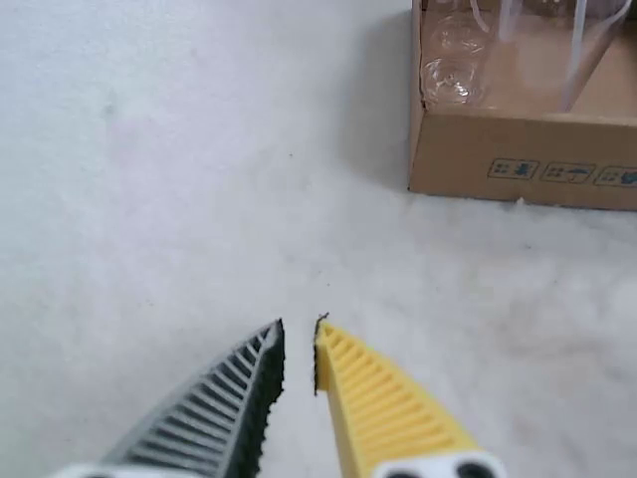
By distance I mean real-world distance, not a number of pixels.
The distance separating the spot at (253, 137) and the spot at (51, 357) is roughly 143 mm.
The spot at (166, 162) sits 242 mm from the camera.
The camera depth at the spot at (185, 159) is 242 mm.
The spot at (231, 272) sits 205 mm from the camera.
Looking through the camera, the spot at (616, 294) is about 186 mm away.
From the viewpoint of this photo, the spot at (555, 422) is 164 mm away.
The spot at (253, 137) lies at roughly 248 mm from the camera.
